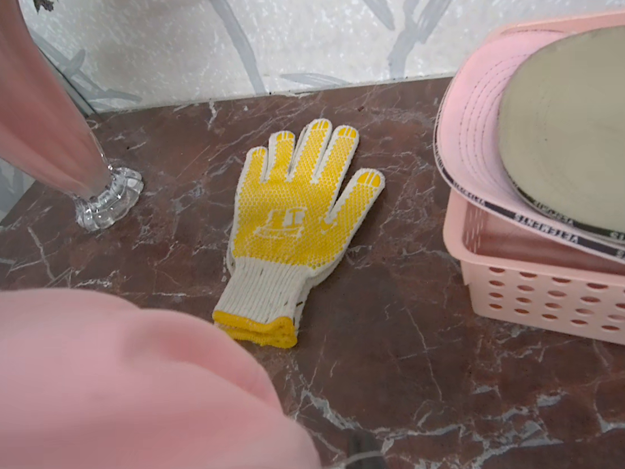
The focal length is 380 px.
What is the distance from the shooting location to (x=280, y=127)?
46.9 centimetres

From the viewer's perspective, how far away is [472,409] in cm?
23.6

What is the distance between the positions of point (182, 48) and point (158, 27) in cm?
3.8

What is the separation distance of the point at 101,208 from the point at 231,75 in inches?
9.78

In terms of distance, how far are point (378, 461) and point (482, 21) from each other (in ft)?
1.436

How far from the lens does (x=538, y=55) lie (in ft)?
0.789

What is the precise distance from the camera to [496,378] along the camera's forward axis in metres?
0.241

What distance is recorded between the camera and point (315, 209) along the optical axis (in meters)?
0.352

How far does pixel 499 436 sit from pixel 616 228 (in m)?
0.134

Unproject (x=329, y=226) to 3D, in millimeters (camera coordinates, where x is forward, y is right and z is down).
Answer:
(338, 16, -7)

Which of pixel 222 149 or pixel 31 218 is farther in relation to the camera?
pixel 31 218

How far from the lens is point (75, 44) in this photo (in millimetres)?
613

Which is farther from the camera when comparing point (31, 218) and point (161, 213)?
point (31, 218)

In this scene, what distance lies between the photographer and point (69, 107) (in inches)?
16.27

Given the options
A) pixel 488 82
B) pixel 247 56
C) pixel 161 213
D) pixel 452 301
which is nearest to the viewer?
pixel 488 82

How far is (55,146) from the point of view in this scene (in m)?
0.404

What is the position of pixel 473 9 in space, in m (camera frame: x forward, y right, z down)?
(0.389, 0.168, -0.218)
